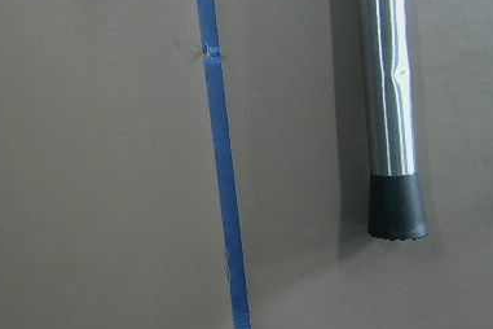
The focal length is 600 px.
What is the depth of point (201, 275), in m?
0.355
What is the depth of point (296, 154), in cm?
34.9
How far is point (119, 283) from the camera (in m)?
0.355
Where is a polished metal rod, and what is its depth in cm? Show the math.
Pixel: (397, 214)
Endpoints: (363, 48), (408, 45)
Apparent size = √((408 − 363)² + (48 − 45)²) = 45 px
Real size ≈ 2.4 cm
Distance = focal length × real size / apparent size = 600 × 2.4 / 45 = 32.0 cm
